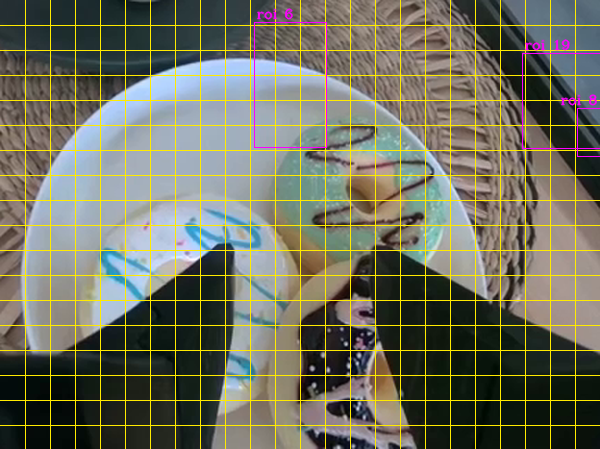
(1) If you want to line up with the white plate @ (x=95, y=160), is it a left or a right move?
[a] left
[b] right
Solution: [a] left
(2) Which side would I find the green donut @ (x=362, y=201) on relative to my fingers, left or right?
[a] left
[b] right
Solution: [b] right
